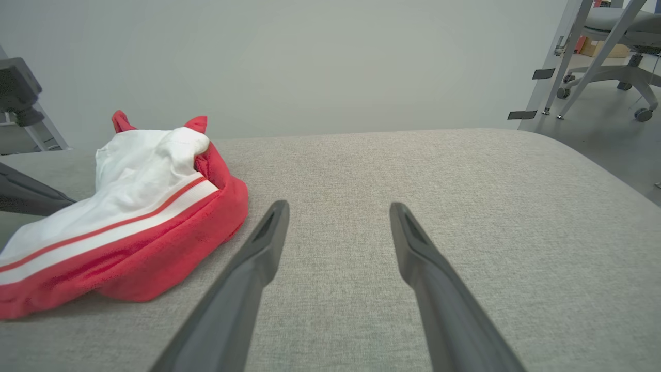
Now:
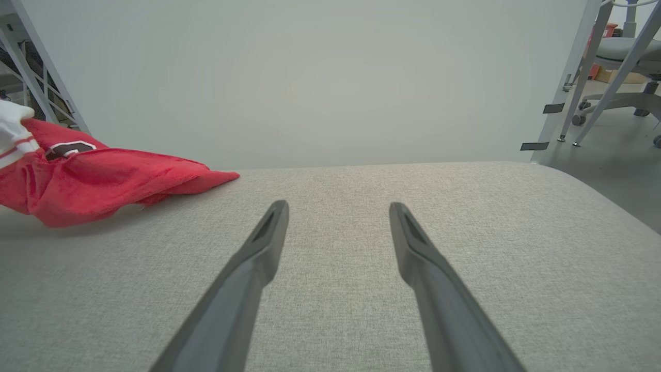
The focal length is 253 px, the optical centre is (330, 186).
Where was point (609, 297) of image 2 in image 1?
[609, 271]
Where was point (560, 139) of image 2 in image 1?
[544, 112]
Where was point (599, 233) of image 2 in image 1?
[594, 200]
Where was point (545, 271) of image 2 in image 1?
[539, 243]
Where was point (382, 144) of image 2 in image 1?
[364, 114]
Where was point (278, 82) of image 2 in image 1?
[247, 42]
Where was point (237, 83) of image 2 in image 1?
[201, 43]
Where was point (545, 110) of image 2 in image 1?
[535, 76]
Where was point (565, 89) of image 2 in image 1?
[556, 52]
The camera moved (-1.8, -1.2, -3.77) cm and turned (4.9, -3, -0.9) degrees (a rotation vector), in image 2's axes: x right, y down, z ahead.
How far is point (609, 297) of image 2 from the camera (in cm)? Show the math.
Match in image 1: (609, 271)
Lens distortion: too large to triangulate
Depth ≈ 19.4 cm
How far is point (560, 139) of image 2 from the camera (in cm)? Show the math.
Match in image 1: (544, 112)
Lens distortion: too large to triangulate
Depth ≈ 131.2 cm
